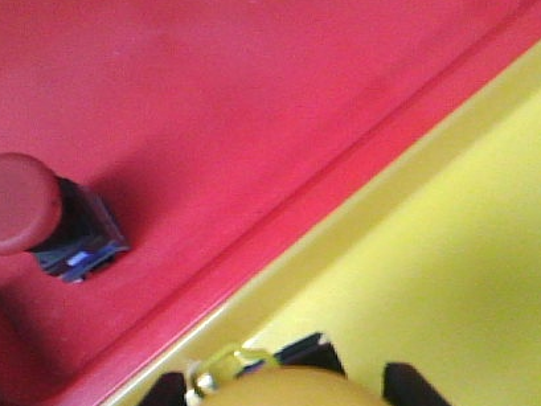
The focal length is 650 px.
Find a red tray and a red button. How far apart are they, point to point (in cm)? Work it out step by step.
Red tray: pixel (224, 85), depth: about 31.6 cm
Red button: pixel (9, 197), depth: about 24.3 cm
Offset in the image plane: about 9.4 cm
Depth offset = 31.6 - 24.3 = 7.3 cm
Total distance = sqrt(offset in the image plane^2 + depth offset^2) = sqrt(9.4^2 + 7.3^2) = 11.9 cm
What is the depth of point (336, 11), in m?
0.315
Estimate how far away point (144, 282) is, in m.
0.301
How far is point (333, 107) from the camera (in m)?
0.306
